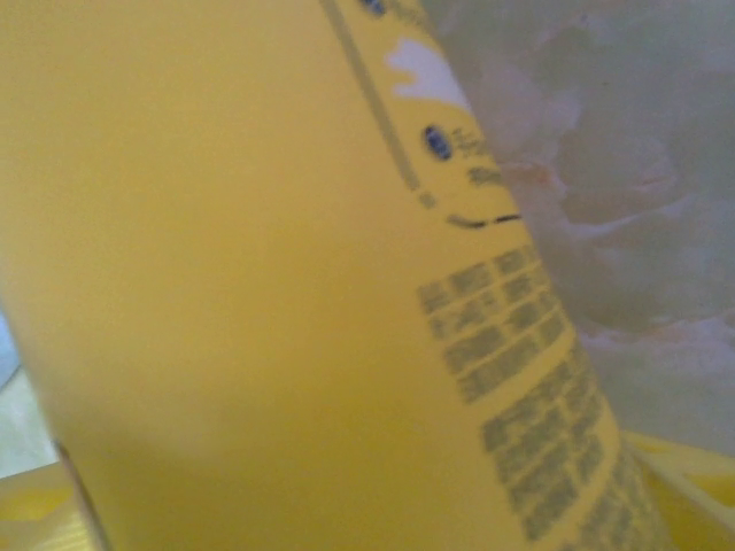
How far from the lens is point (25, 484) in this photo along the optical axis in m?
0.071

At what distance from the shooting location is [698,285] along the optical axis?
8.5cm

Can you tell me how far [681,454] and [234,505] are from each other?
2.95 inches

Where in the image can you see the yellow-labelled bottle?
(230, 287)

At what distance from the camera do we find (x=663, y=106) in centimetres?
8.3

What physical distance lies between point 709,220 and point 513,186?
0.119 ft

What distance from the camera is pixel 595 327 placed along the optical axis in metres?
0.092

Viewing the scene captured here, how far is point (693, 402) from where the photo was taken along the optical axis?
8.9 cm

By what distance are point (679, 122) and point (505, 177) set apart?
32 millimetres

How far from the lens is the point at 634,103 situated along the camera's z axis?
0.275ft

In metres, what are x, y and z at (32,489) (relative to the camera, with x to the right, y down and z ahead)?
(-0.054, 0.034, 0.070)

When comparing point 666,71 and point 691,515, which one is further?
point 666,71

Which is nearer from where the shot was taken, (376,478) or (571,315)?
(376,478)

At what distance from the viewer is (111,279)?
40 mm

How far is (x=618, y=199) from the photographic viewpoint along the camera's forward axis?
0.286ft

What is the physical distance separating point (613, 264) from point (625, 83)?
0.035 m

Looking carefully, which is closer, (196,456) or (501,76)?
(196,456)

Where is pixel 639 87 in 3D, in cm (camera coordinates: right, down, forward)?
(5.1, -3.5, 8.3)
